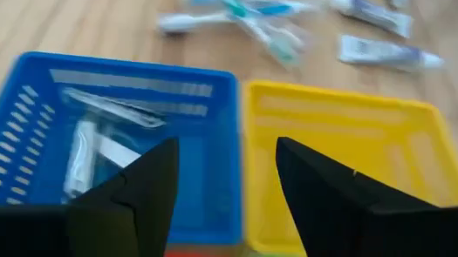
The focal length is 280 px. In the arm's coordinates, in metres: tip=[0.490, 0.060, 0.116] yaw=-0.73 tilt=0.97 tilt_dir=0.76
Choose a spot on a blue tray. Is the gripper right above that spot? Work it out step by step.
Blue tray: pixel (14, 170)
Going straight down, the gripper lands at: (200, 221)
Gap right in the picture ≈ -0.121 m
Gap up in the picture ≈ 0.020 m
Picture right, in the arm's axes = (cos(yaw), sin(yaw)) = (cos(-0.73), sin(-0.73)) = (0.745, -0.667)
Picture up, in the arm's axes = (-sin(yaw), cos(yaw)) = (0.667, 0.745)
Move = gap right × picture right + gap up × picture up = -0.121 × (0.745, -0.667) + 0.020 × (0.667, 0.745) = (-0.077, 0.096) m
Goal = tip + move = (0.490, 0.060) + (-0.077, 0.096) = (0.413, 0.156) m
Distance to move = √((-0.077)² + 0.096²) = 0.123 m
Lined up (within 0.02 m)? 0.123 ≥ 0.02, so no
